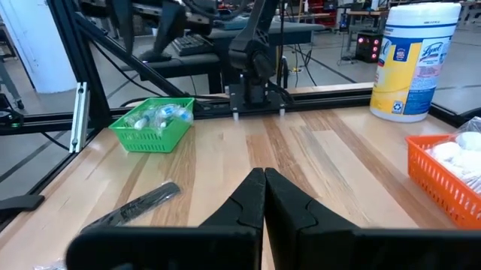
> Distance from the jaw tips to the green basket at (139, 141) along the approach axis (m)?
Looks like 0.301 metres.
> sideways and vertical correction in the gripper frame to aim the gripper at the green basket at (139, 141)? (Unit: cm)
Go 18.9 centimetres to the left and 10.3 centimetres down.
